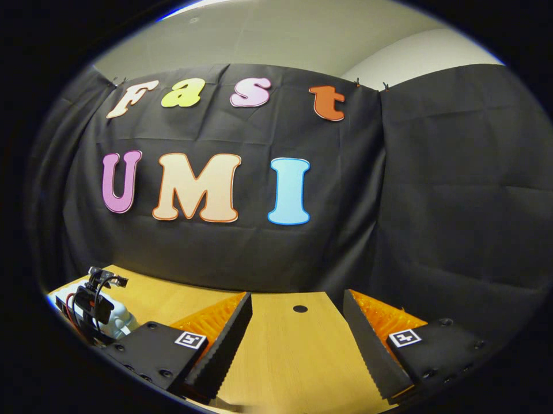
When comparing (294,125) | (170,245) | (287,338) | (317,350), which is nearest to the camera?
(317,350)

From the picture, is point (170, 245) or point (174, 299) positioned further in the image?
point (170, 245)

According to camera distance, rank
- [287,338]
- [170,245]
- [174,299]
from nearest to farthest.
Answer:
[287,338] < [174,299] < [170,245]

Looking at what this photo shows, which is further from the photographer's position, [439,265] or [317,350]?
[439,265]

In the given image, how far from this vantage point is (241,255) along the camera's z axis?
72.5 centimetres

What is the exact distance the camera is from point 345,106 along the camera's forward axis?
84.9cm

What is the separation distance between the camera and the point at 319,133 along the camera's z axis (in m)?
0.803

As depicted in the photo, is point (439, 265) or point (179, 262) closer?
point (439, 265)

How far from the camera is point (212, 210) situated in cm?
71.3

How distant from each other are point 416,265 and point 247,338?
2.389 feet

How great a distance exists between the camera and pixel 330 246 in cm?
79.6

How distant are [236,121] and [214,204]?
0.434 metres

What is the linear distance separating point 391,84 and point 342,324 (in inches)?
63.44

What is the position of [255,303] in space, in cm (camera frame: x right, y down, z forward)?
(-9.2, 42.2, 61.9)

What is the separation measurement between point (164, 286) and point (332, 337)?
0.693 m

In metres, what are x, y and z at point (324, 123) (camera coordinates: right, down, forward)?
(0.228, -0.475, 0.812)

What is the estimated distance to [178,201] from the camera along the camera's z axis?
684 millimetres

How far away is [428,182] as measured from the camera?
59.1cm

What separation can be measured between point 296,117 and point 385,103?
63.7 centimetres

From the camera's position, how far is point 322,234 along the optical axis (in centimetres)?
77.3

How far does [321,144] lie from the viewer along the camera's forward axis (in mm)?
799

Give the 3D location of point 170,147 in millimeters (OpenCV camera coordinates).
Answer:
(-467, -292, 670)

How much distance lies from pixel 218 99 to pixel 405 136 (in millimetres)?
969
